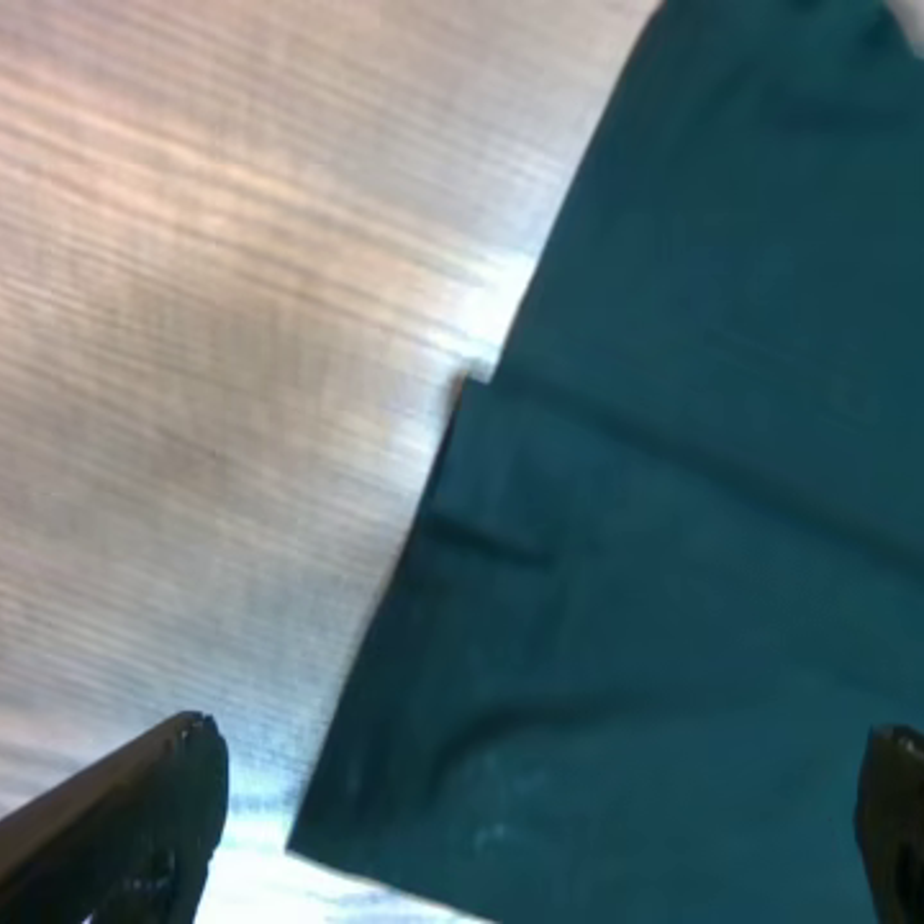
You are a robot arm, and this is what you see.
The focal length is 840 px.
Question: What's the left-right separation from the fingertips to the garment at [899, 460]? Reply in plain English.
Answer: The left/right gap between the gripper fingers and the garment at [899, 460] measures 11.2 cm to the right.

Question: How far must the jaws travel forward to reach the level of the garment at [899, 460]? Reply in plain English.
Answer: Projected onto the approach axis, the distance from the fingertips to the garment at [899, 460] comes to 16.6 cm.

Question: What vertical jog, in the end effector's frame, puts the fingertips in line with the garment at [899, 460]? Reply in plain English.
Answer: For the arm to point straight at the garment at [899, 460], its up/down shift in the gripper's own frame is 4.3 cm down.

